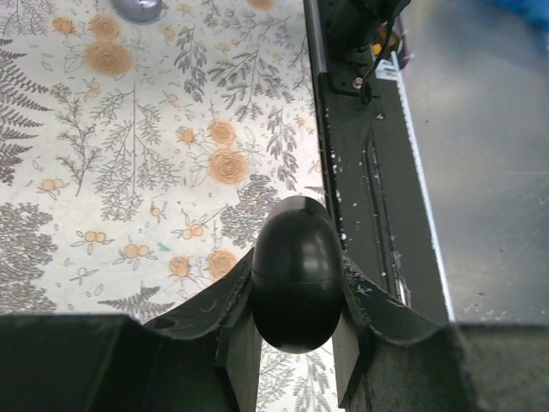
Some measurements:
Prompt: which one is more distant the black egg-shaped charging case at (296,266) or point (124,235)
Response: point (124,235)

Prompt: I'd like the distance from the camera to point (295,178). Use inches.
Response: 16.4

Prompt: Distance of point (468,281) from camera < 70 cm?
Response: Yes

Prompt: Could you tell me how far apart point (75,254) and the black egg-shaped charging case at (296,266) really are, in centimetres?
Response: 29.8

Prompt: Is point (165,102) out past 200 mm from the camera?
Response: Yes

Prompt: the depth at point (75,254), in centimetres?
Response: 32.9

